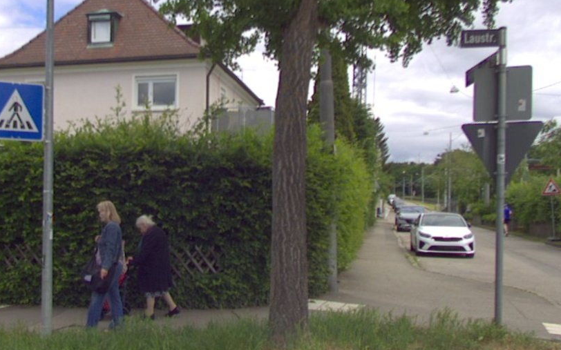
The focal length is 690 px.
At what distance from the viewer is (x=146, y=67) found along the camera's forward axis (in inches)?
1074

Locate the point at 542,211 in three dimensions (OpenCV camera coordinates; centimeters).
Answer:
(1265, 180, 3681)

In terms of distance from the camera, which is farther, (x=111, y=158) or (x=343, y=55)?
(x=111, y=158)

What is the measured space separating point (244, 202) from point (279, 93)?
3557mm

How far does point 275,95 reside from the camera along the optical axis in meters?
7.06

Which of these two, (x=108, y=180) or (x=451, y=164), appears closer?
(x=108, y=180)

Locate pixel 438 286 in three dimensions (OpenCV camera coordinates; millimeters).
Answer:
(2943, 2089, 13866)

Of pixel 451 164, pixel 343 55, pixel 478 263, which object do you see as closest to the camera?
pixel 343 55

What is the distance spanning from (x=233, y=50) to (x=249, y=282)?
3.40m

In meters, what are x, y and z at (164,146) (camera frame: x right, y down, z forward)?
(-1.73, -0.42, 10.15)

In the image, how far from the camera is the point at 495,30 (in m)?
8.26

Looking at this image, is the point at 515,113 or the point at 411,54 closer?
the point at 515,113

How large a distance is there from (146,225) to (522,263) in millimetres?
15239

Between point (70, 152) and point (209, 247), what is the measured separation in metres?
2.54

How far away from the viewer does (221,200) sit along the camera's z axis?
1017cm

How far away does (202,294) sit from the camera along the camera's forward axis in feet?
33.1

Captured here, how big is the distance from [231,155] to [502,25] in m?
4.03

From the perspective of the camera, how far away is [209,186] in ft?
33.5

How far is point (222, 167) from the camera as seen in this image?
1036 cm

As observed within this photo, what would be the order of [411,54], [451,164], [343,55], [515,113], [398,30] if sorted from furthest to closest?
1. [451,164]
2. [411,54]
3. [343,55]
4. [515,113]
5. [398,30]

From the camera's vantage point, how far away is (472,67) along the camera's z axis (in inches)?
346

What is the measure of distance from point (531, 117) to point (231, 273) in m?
4.49

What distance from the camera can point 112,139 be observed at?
10.6 meters
